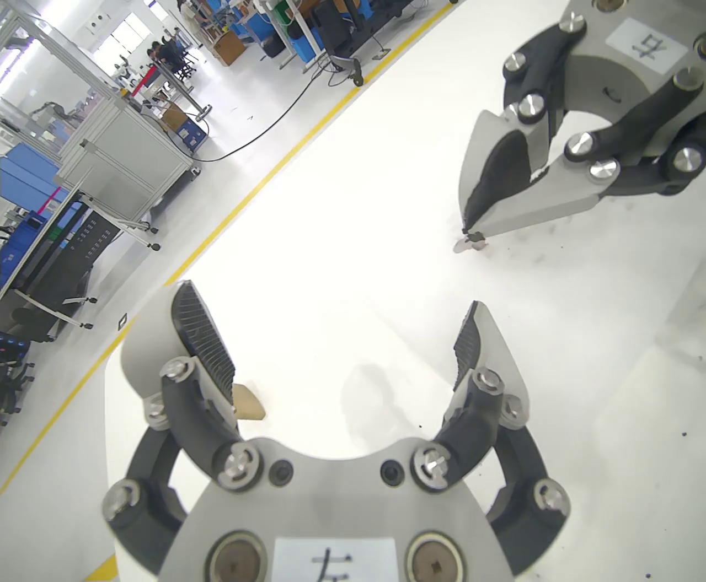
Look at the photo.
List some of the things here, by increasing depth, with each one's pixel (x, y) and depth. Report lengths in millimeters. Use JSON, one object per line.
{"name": "blue plastic bin", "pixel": [301, 46], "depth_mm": 2439}
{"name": "brown cardboard box", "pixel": [174, 117], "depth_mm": 2820}
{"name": "blue plastic bin", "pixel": [192, 135], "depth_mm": 2990}
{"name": "brown cardboard box", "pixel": [229, 47], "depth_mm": 3948}

